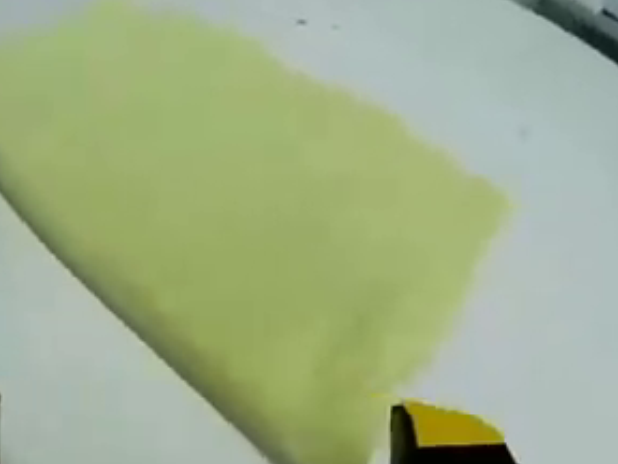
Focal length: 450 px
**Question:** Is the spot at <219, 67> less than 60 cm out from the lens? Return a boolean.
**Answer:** True

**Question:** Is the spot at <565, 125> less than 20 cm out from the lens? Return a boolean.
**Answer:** False

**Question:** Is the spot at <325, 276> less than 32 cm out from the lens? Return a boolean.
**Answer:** True

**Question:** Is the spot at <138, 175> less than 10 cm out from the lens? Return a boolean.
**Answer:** False

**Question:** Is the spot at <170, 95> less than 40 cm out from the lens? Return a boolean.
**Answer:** True

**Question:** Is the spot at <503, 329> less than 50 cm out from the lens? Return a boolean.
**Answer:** True

